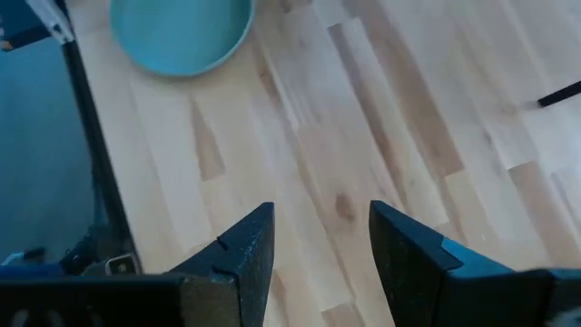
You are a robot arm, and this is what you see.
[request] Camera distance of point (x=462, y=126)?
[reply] 35.7 centimeters from the camera.
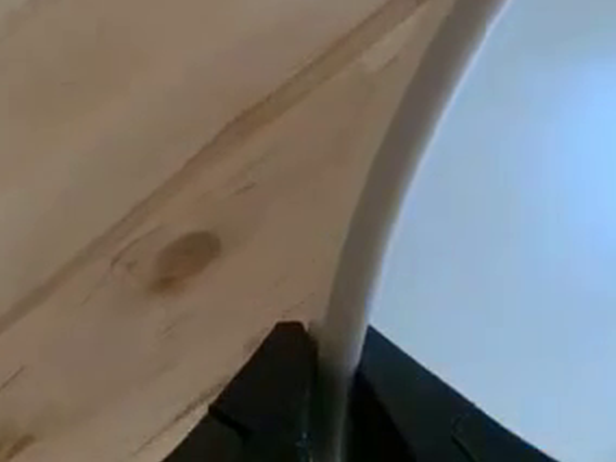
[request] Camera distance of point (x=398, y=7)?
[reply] 29.8 centimeters from the camera.
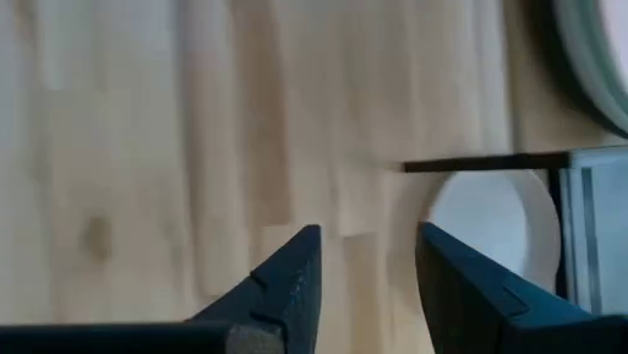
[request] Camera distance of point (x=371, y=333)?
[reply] 37.8 centimeters from the camera.
